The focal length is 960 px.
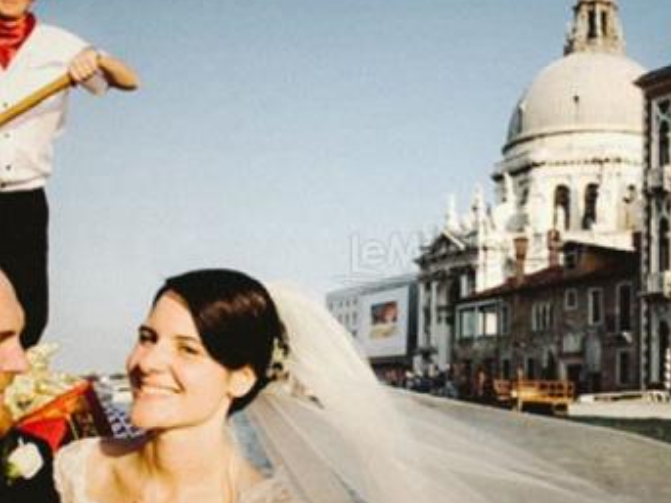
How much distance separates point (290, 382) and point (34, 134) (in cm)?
134

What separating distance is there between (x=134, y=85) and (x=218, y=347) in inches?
47.3

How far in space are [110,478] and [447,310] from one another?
61.2 meters

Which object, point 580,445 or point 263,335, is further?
point 580,445

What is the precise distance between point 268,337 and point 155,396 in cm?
38

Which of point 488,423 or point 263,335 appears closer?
point 263,335

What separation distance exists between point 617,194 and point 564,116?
20.5 feet

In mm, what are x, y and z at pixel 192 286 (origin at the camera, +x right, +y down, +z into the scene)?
(-362, 92, 2558)

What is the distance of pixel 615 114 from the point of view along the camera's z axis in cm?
5870

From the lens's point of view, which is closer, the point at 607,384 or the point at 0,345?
the point at 0,345

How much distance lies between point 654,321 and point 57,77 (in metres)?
31.0

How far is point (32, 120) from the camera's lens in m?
3.44

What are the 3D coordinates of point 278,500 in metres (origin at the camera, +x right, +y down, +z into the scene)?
(-0.14, 0.62, 2.44)

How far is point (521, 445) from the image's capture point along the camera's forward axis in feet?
10.5

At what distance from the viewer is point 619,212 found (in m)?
57.4

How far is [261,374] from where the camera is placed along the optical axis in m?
2.75

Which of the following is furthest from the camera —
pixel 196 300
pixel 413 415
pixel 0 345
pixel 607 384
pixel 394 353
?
pixel 394 353

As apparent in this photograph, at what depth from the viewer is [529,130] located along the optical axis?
6179 centimetres

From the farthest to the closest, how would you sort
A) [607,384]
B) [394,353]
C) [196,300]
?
[394,353]
[607,384]
[196,300]

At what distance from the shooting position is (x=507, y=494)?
288 cm

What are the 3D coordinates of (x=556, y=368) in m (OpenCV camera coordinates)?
(10.02, 5.33, 42.71)

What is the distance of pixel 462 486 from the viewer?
2878 mm

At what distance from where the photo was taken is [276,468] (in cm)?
278
